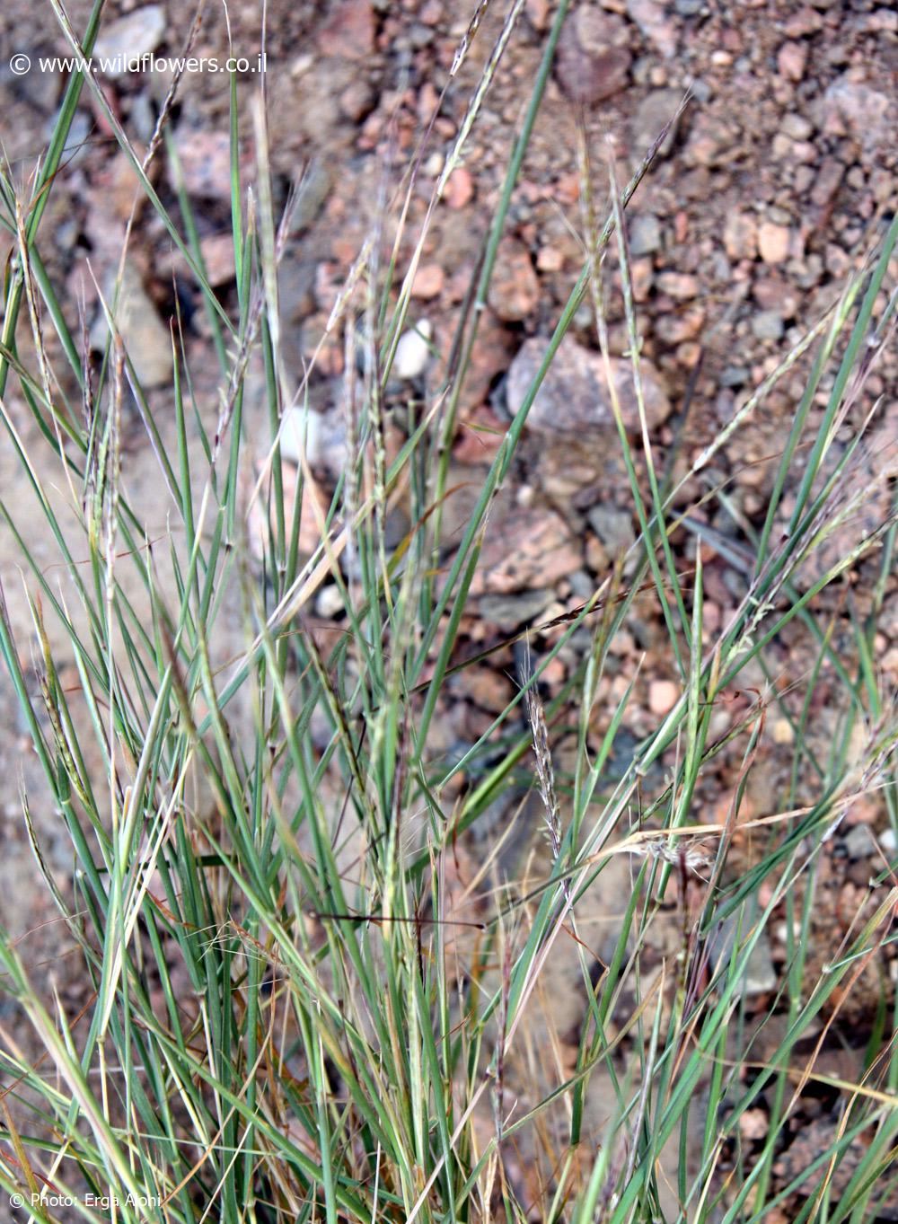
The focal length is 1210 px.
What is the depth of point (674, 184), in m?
0.485
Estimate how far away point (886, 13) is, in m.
0.483
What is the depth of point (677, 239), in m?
0.485
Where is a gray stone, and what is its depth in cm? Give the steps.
Pixel: (581, 390)
Edge pixels: (506, 380), (669, 403)
Span in the image = √((669 - 506)² + (403 - 380)²) = 165 px
Real span ≈ 6.5 cm
Depth = focal length × real span / span in the image = 1210 × 6.5 / 165 = 47.7 cm
